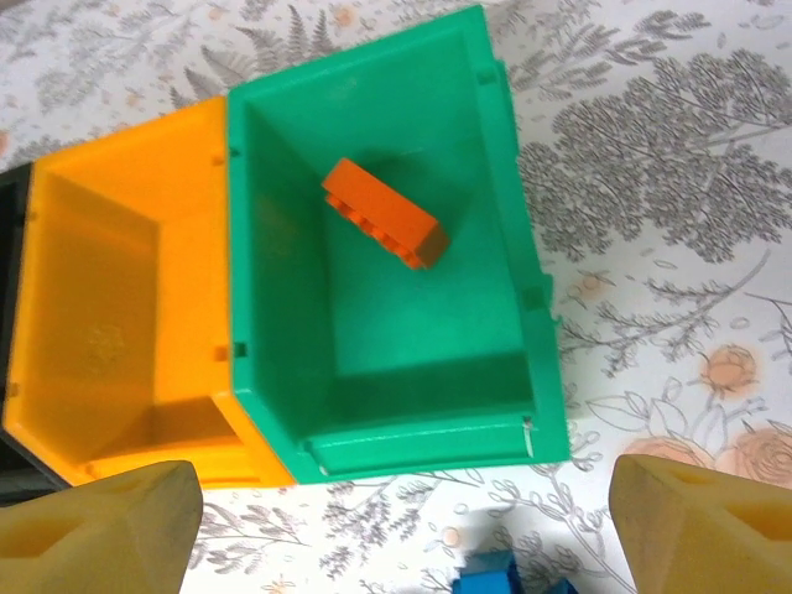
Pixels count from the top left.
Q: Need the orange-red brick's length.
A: roughly 7.0 cm
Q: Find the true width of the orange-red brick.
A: roughly 2.5 cm
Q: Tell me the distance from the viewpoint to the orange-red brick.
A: roughly 23.2 cm
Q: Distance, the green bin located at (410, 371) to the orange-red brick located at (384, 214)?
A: roughly 7.9 cm
